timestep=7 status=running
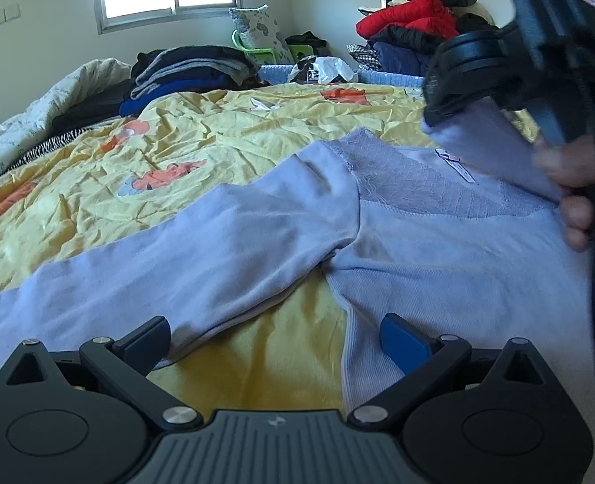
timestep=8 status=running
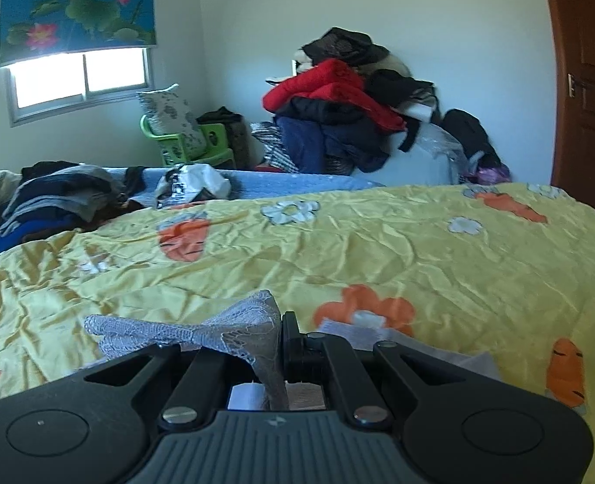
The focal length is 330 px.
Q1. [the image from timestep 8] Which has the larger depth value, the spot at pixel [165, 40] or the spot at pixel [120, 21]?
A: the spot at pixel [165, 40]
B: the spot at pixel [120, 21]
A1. A

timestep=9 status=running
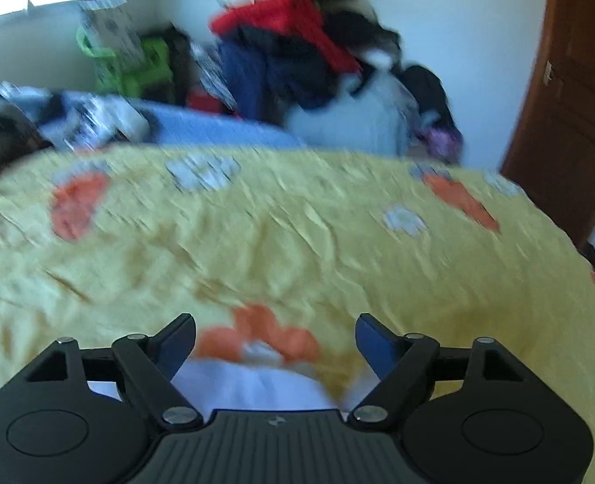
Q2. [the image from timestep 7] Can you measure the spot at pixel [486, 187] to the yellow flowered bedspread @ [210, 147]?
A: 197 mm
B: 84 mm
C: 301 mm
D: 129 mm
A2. C

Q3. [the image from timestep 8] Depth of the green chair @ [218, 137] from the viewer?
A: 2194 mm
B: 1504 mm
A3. A

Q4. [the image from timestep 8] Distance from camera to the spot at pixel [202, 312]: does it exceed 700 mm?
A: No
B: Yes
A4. A

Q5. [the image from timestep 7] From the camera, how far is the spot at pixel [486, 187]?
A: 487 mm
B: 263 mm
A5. B

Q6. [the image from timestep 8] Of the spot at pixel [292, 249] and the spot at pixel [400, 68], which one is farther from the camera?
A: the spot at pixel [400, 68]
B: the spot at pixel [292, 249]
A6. A

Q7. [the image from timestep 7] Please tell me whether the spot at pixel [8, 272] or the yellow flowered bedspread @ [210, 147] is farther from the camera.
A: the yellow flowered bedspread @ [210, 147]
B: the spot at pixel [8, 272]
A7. A

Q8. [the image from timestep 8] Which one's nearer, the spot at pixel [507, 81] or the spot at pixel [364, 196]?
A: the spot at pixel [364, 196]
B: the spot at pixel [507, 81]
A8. A

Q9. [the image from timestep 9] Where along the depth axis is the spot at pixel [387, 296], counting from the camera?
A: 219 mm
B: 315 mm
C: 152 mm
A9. B

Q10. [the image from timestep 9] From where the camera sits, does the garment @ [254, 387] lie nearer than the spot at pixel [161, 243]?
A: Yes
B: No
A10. A

